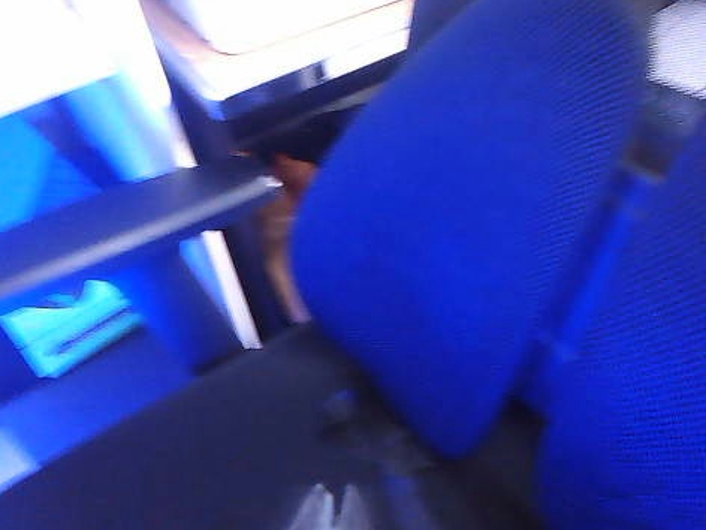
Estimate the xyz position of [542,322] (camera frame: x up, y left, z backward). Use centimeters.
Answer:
(-3.5, -11.5, -41.0)

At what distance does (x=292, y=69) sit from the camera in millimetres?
563

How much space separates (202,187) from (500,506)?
335mm

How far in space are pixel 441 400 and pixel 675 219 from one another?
10.13 inches

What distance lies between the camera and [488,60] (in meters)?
0.365

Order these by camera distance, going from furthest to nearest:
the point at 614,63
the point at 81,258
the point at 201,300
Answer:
the point at 201,300
the point at 81,258
the point at 614,63

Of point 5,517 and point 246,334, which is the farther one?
point 246,334

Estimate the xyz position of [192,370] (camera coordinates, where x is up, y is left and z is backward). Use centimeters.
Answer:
(-9.8, 15.0, -65.9)

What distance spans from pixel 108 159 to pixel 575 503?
0.702 meters

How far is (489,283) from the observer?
1.359ft

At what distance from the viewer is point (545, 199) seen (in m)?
0.361

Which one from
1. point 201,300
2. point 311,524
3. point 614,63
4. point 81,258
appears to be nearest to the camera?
point 311,524

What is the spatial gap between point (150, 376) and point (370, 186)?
41.4 cm

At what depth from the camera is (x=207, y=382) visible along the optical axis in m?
0.624

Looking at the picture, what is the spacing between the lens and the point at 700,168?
27.0 centimetres

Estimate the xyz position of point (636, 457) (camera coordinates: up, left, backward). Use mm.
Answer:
(-96, -141, -336)

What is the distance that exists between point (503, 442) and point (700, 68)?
556 mm

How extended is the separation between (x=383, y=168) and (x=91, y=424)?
0.480 m

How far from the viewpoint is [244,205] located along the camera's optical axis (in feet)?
1.811

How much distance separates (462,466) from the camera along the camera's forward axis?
0.541 metres

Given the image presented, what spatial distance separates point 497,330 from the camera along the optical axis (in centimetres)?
42.3

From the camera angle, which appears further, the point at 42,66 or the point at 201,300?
the point at 201,300

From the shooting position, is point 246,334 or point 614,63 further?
point 246,334
